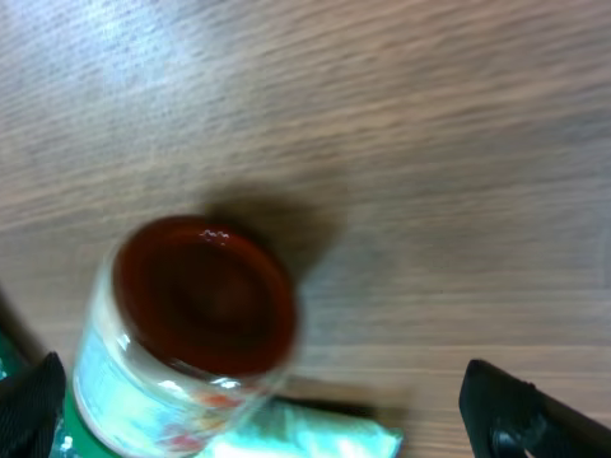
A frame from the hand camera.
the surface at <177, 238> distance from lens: 0.133 metres
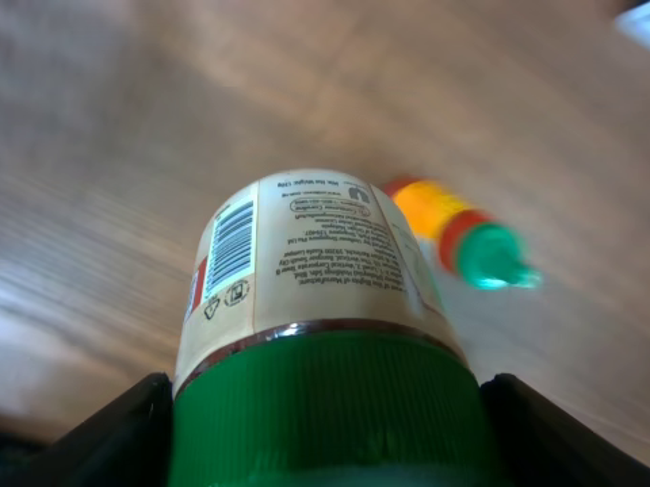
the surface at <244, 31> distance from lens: 0.338 metres
